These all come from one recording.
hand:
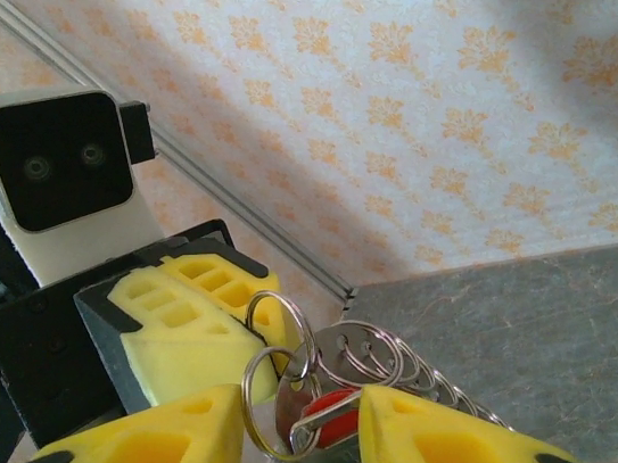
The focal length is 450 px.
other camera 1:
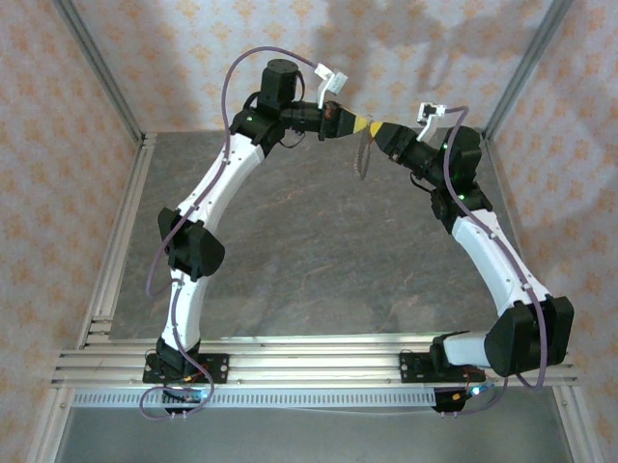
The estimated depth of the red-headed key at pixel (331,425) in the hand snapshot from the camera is 99 mm.
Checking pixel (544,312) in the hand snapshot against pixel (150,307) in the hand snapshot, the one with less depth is pixel (150,307) in the hand snapshot.
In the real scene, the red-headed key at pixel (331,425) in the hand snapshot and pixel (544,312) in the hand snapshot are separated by 513 mm, point to point.
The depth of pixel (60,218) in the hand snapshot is 149 mm.
